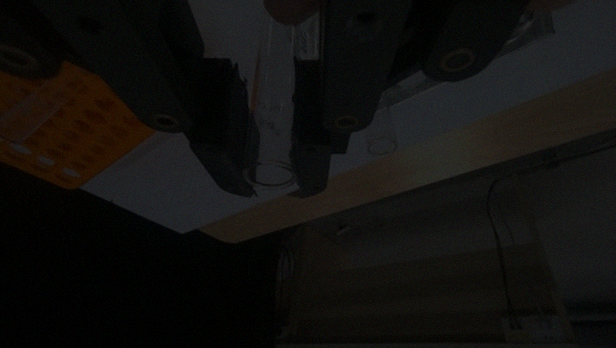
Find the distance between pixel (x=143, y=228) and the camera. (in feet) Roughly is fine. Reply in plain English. About 4 feet from the camera.
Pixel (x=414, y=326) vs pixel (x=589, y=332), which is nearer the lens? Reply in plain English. Going with pixel (x=414, y=326).
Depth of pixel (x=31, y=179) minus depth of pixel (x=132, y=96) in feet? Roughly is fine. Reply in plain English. About 3 feet.
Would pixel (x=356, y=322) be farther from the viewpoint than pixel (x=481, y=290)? yes
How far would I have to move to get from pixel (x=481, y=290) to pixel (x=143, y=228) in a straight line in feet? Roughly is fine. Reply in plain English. They're about 4 feet apart.
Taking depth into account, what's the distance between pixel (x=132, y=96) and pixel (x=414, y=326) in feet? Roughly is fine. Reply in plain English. 5 feet or so.
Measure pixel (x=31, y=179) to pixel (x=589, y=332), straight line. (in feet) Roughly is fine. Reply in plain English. ~13 feet
